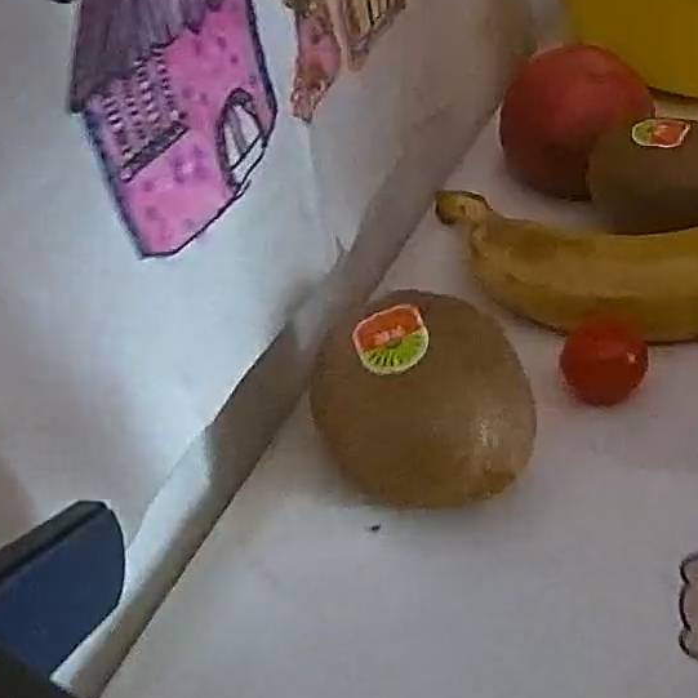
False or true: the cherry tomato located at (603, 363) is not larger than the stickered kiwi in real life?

true

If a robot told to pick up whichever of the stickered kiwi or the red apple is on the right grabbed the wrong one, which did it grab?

the stickered kiwi

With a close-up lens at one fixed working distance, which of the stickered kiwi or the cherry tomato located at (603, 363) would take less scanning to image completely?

the cherry tomato

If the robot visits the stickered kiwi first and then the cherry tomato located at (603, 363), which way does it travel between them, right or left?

right

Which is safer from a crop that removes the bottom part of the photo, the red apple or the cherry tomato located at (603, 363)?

the red apple

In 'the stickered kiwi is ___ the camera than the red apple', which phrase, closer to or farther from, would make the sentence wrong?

farther from

